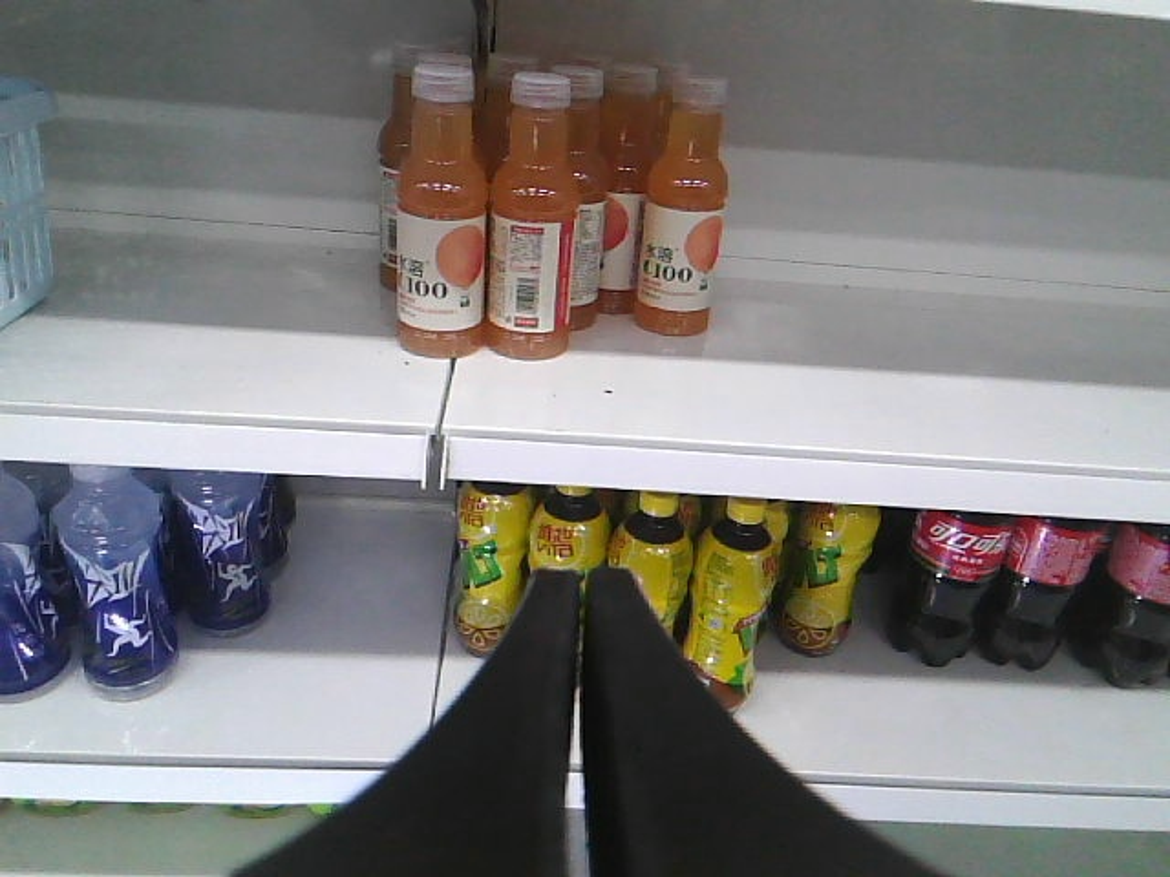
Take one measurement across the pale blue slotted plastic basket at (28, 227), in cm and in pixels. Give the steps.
Physical size ≈ 15.7 cm
Endpoints: (28, 81), (28, 307)
Size in the image = 307 - 81 = 226 px
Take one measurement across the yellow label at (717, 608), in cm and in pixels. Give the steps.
Physical size ≈ 5.3 cm
Endpoints: (693, 604), (760, 617)
Size in the image = sqrt((760 - 693)^2 + (617 - 604)^2) = 68 px
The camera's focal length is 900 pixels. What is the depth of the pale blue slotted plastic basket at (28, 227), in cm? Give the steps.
Distance = focal length * physical size / size in the image = 900 * 15.7 / 226 = 62.5 cm
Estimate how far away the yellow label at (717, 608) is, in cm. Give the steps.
Distance = focal length * physical size / size in the image = 900 * 5.3 / 68 = 70.1 cm
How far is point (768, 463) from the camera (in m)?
0.582
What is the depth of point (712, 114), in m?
0.678
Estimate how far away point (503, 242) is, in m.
0.636
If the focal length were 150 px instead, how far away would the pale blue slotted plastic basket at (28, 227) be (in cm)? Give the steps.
Distance = focal length * physical size / size in the image = 150 * 15.7 / 226 = 10.4 cm
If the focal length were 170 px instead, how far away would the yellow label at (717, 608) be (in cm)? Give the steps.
Distance = focal length * physical size / size in the image = 170 * 5.3 / 68 = 13.2 cm
